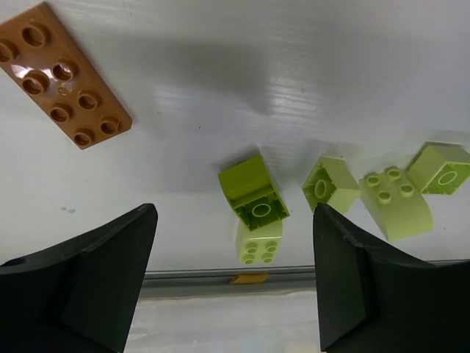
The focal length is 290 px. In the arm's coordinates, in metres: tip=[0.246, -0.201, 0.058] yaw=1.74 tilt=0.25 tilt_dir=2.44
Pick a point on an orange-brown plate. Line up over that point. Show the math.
Orange-brown plate: at (62, 73)
Going straight down, the gripper lands at: (211, 155)
Error right in the image: about -0.066 m
Error up in the image: about 0.061 m
Image right, in the arm's axes = (cos(yaw), sin(yaw)) = (cos(1.74), sin(1.74)) = (-0.168, 0.986)
Image up, in the arm's axes = (-sin(yaw), cos(yaw)) = (-0.986, -0.168)
Move = error right * image right + error up * image up = -0.066 * (-0.168, 0.986) + 0.061 * (-0.986, -0.168) = (-0.049, -0.075) m
Target = tip + move = (0.246, -0.201) + (-0.049, -0.075) = (0.197, -0.276) m
Distance to move = sqrt((-0.049)^2 + (-0.075)^2) = 0.090 m
Already lined up (within 0.02 m)? 0.090 >= 0.02, so no
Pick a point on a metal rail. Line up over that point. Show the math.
Metal rail: at (221, 276)
Going straight down, the gripper lands at: (211, 155)
Error right in the image: about 0.003 m
Error up in the image: about -0.162 m
Image right, in the arm's axes = (cos(yaw), sin(yaw)) = (cos(1.74), sin(1.74)) = (-0.168, 0.986)
Image up, in the arm's axes = (-sin(yaw), cos(yaw)) = (-0.986, -0.168)
Move = error right * image right + error up * image up = 0.003 * (-0.168, 0.986) + (-0.162) * (-0.986, -0.168) = (0.159, 0.030) m
Target = tip + move = (0.246, -0.201) + (0.159, 0.030) = (0.405, -0.171) m
Distance to move = sqrt(0.159^2 + 0.030^2) = 0.162 m
Already lined up (within 0.02 m)? 0.162 >= 0.02, so no
